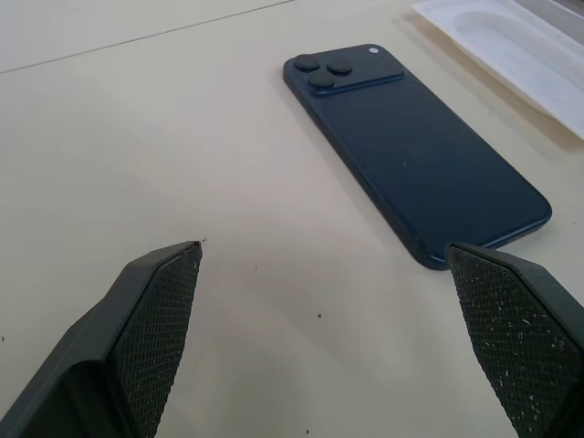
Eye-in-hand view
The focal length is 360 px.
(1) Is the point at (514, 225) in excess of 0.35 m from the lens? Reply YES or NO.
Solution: NO
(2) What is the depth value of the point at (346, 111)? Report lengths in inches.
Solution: 7.5 in
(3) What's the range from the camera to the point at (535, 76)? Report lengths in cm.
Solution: 23.6 cm
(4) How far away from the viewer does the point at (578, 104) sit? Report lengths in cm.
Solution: 21.9 cm
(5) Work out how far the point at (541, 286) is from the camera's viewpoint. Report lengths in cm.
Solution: 6.9 cm
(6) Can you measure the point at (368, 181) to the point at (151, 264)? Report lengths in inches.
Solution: 4.4 in
